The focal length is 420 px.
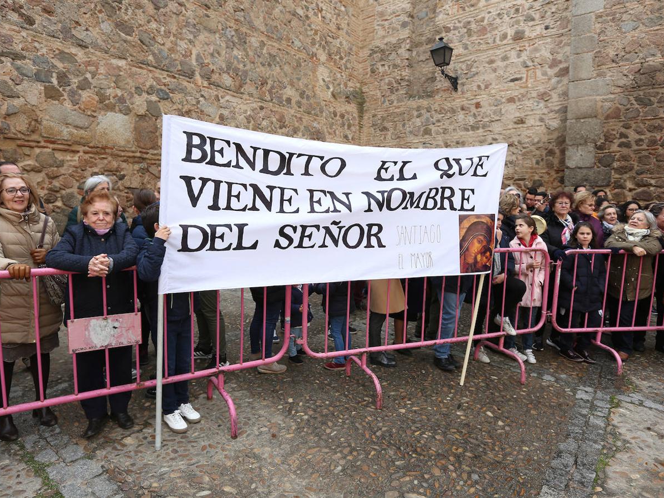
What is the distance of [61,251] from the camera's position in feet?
8.74

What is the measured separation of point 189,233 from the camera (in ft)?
8.89

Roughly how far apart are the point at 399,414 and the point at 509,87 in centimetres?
879

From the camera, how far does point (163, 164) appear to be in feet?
8.42

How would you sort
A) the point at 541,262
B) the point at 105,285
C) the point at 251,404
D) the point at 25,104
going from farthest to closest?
the point at 25,104
the point at 541,262
the point at 251,404
the point at 105,285

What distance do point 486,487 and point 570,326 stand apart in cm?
259

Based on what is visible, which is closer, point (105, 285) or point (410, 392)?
point (105, 285)

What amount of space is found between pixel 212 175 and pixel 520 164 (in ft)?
28.4

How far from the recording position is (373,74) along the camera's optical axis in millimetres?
11679

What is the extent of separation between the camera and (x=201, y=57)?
7.65 m

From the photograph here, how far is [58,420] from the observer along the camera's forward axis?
3.03 metres

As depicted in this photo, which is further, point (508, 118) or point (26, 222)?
point (508, 118)

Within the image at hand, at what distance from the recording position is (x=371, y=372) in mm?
3481

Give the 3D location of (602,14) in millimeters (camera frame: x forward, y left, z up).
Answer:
(8080, -5206, 4509)

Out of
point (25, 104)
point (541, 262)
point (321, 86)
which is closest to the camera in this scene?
point (541, 262)

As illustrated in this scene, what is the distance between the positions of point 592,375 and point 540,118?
6.93 meters

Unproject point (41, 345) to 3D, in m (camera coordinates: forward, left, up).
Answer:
(2.92, 1.98, -0.66)

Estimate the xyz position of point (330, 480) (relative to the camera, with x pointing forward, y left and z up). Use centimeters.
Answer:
(248, 1, -136)

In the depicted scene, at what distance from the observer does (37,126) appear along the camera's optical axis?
577cm

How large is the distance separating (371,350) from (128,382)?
188 centimetres

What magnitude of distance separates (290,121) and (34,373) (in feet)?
25.0

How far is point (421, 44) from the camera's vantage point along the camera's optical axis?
10.9 metres

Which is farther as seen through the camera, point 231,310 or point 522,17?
point 522,17
